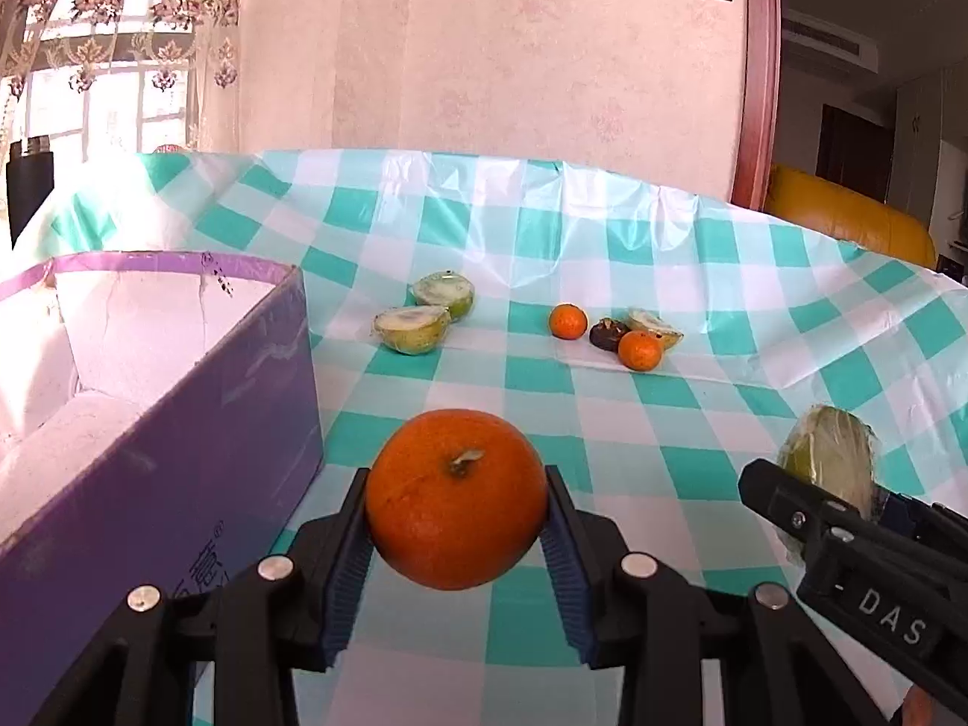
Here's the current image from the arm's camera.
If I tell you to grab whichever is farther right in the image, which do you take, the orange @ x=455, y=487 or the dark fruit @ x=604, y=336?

the dark fruit

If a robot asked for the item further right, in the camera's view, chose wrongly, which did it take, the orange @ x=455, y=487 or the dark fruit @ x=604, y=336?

the orange

